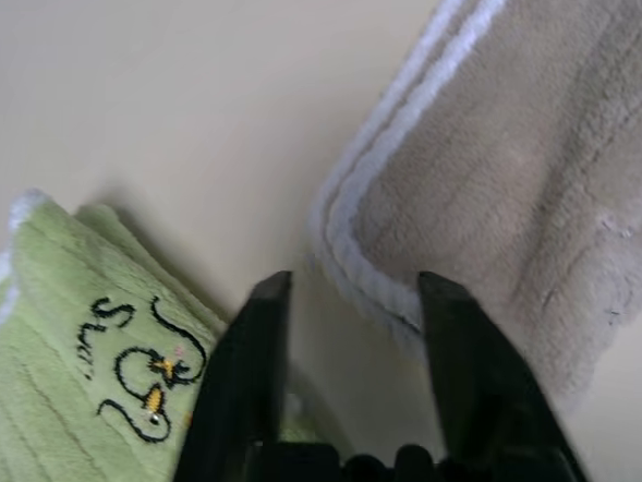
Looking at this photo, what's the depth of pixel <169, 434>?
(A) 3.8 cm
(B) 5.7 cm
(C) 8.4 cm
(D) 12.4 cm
(D)
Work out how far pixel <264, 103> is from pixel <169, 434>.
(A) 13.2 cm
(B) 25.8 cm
(A)
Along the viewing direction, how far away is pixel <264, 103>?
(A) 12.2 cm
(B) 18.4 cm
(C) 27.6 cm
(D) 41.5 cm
(B)
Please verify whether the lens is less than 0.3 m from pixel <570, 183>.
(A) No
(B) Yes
(B)
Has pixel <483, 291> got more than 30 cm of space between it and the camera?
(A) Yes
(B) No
(B)
